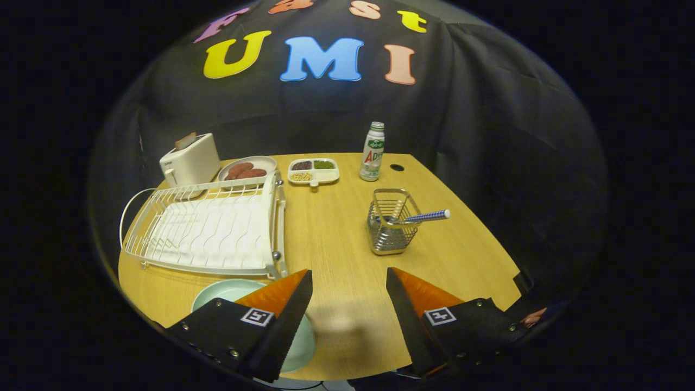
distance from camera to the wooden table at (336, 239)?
13.5 inches
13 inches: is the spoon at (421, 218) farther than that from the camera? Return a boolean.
false
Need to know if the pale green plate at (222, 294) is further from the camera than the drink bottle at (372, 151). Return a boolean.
false
